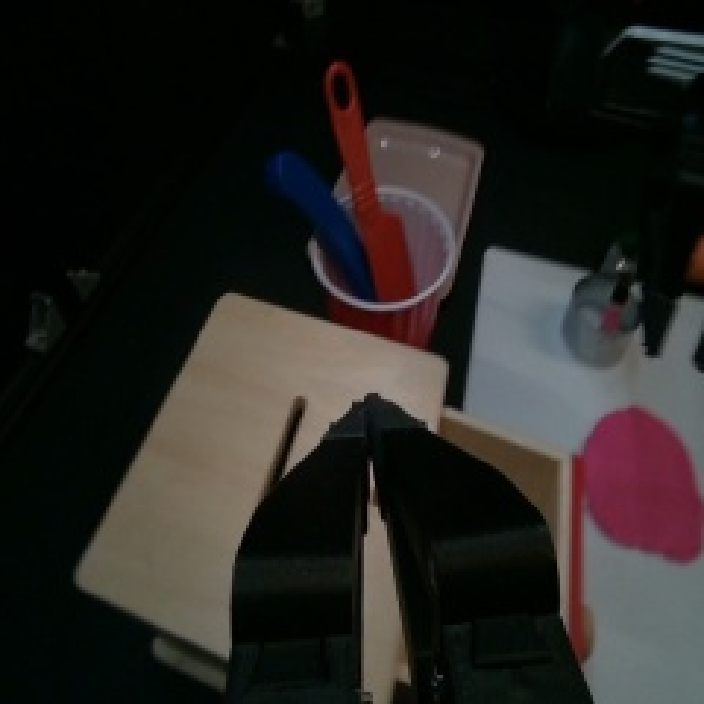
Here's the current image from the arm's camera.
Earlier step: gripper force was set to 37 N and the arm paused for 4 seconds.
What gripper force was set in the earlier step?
The gripper force was set to 37 N.
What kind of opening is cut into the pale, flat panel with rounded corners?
It has a long, narrow slot cut into it.
From the wooden box located at (218, 453), how far is the spot at (632, 385), in inches? Number only.
14.6
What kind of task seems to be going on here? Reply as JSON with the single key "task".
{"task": "working with modelling dough and tools"}
What's the distance to the spot at (608, 156) from the camera position, in inches? Number only.
24.0
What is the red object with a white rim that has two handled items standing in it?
A plastic cup
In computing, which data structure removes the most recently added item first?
A stack
Camera distance of the wooden box located at (218, 453), in inches? Number only.
9.5
